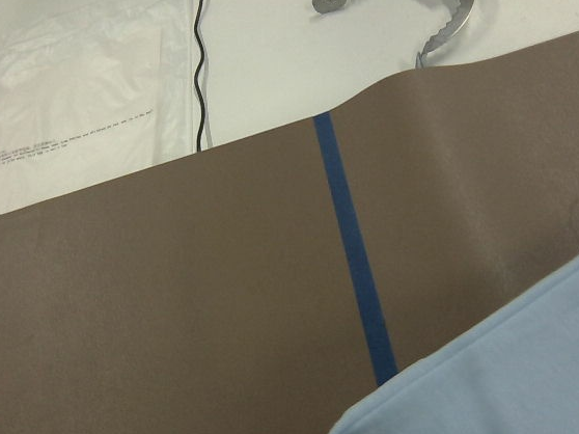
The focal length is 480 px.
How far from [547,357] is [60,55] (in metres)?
0.61

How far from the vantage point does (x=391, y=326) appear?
0.705ft

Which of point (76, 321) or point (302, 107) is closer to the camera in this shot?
point (76, 321)

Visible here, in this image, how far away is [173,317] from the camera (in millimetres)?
248

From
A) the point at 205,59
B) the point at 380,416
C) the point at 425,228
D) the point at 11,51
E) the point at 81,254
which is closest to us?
the point at 380,416

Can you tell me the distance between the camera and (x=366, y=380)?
0.678 ft

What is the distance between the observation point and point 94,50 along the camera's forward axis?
0.58m

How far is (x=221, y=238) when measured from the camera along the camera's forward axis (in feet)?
0.86

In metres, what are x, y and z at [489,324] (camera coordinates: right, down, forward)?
(0.079, 0.042, 0.191)

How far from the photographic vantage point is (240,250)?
0.26 meters

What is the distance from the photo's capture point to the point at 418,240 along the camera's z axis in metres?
0.23

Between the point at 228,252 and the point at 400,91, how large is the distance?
13.1cm

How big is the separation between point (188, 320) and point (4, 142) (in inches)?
16.91

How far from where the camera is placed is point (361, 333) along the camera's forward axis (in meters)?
0.22

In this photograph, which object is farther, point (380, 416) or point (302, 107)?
point (302, 107)

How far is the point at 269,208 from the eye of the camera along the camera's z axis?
26.4 cm

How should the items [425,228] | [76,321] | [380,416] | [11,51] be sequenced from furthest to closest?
[11,51] → [76,321] → [425,228] → [380,416]

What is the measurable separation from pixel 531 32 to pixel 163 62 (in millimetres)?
364

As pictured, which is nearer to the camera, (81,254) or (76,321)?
(76,321)

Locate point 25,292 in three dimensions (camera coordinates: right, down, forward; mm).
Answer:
(-156, 44, 284)

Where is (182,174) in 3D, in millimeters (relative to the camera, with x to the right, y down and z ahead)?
(-66, -26, 294)

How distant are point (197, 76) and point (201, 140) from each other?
0.09m

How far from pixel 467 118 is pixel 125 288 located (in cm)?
20.6
